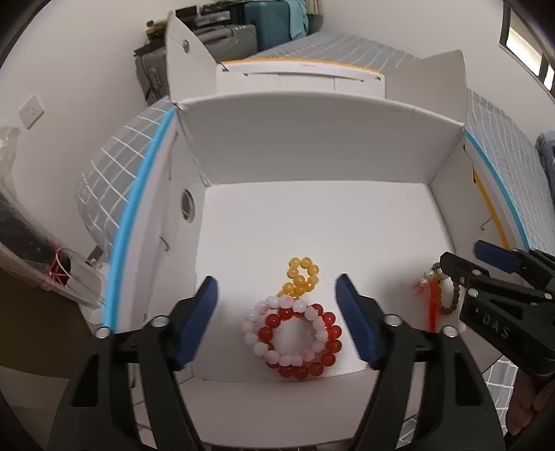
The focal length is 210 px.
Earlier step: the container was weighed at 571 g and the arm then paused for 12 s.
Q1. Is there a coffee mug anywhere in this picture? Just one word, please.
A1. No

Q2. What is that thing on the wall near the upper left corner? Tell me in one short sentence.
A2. It is a white wall socket or switch plate.

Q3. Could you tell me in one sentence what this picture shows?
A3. An open white box holding a few beaded bracelets sits on a checked sheet, with black gripper fingers reaching in from the bottom and another black gripper on the right side.

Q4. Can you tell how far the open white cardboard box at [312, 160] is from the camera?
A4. ~23.1 centimetres

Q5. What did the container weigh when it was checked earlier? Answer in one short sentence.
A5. The container weighed 571 g.

